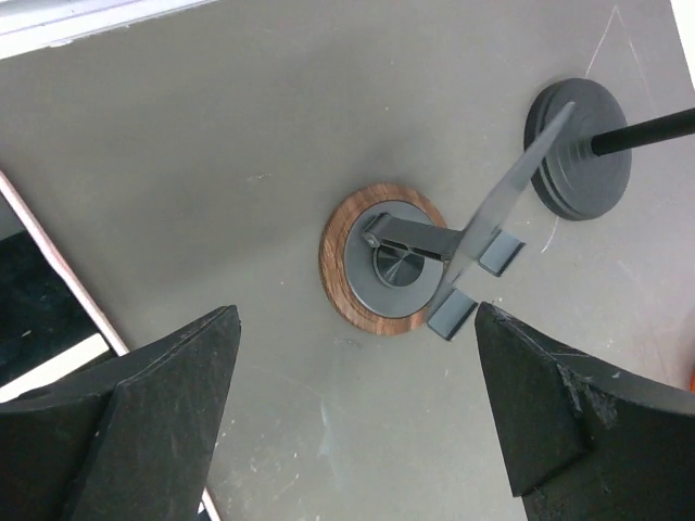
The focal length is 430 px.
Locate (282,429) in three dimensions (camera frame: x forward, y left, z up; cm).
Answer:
(23.8, 3.9, -9.5)

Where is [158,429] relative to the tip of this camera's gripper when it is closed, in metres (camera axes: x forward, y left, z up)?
(-0.059, 0.043, -0.017)

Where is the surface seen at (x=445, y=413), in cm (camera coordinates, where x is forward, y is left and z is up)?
(28.7, -6.3, -10.3)

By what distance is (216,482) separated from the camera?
0.728ft

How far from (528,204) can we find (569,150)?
5.2cm

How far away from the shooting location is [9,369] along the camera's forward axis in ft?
0.59

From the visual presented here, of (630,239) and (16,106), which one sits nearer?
(16,106)

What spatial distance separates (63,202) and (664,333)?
1.603ft

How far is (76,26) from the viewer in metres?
0.20

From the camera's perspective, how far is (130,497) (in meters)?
0.08

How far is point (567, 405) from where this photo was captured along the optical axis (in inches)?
3.28

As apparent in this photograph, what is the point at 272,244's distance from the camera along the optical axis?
0.24 meters

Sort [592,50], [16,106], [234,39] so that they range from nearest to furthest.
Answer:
[16,106] → [234,39] → [592,50]

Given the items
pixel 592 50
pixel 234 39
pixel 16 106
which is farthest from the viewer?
pixel 592 50

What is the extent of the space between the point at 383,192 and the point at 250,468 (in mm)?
175

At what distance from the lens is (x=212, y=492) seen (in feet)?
0.72

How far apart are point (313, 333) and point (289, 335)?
0.56 inches

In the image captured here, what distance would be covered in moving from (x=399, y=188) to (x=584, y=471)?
0.684 ft

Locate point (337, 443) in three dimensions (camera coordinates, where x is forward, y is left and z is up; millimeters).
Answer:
(252, 9, -109)

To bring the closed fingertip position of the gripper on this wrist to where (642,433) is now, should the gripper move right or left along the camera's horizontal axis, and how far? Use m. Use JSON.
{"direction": "right", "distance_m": 0.041}

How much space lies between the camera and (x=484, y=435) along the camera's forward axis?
0.993 feet

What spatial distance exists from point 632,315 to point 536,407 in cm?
35.3

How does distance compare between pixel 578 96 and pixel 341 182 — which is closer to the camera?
pixel 341 182

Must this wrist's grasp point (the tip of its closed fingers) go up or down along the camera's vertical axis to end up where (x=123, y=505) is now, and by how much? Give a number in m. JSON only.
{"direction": "down", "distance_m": 0.027}

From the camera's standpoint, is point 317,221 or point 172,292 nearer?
point 172,292

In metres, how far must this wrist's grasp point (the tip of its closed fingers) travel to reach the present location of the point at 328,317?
0.10

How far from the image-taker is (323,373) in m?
0.25
